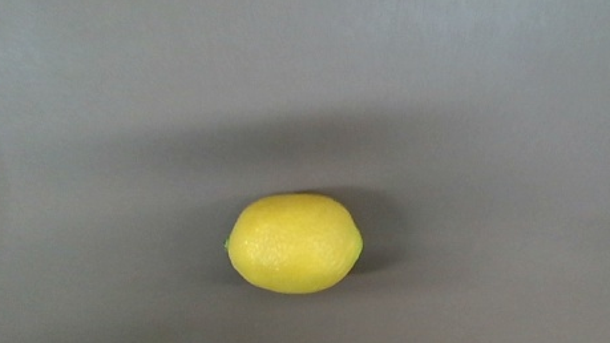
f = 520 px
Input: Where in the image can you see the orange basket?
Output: This image doesn't seem to have an orange basket in it.
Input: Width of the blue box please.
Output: I don't see any blue box in this image.
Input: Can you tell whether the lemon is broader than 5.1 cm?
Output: Yes
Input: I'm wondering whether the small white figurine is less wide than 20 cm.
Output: There isn't a small white figurine in this view.
